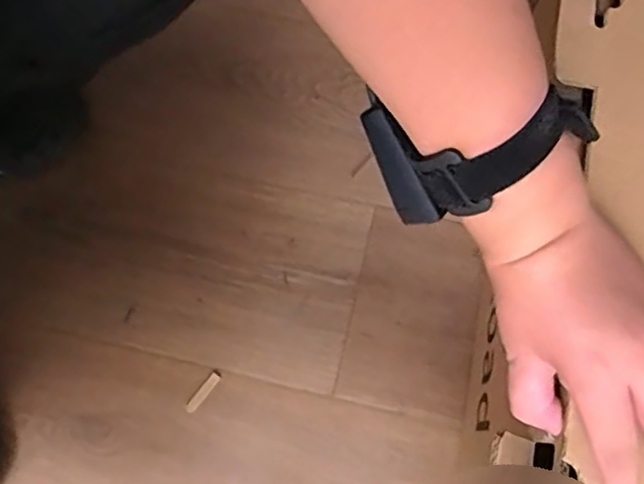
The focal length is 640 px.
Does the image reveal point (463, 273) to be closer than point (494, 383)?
No

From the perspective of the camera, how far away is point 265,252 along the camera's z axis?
2.180 ft

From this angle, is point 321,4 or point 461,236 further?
point 461,236

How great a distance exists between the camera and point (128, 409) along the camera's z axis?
616 mm

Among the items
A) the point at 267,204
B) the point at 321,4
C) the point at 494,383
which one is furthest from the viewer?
the point at 267,204

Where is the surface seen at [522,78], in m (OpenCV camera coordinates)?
(0.080, -0.065, 0.255)

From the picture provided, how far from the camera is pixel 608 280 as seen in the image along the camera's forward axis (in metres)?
0.299

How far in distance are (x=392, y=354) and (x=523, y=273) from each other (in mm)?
332

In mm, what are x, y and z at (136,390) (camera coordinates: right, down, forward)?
(-181, 144, 620)

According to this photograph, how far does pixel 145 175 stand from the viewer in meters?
0.685

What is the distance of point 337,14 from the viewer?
0.257 metres

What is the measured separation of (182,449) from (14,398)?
0.567 feet

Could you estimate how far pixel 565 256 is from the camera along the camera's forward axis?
0.304 meters

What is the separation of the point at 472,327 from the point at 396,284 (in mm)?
85

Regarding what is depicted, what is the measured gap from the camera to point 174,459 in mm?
599

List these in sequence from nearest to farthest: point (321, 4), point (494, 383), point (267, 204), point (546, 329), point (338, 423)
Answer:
point (321, 4) → point (546, 329) → point (494, 383) → point (338, 423) → point (267, 204)

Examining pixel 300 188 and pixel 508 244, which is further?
pixel 300 188

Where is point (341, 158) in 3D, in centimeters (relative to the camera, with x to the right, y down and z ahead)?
(2.1, -9.1, 69.4)

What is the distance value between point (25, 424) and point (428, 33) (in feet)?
1.813

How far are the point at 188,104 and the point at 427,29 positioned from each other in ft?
1.662

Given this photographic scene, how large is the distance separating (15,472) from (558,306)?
529 millimetres

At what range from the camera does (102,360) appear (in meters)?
0.629

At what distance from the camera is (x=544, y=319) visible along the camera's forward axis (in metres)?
0.300
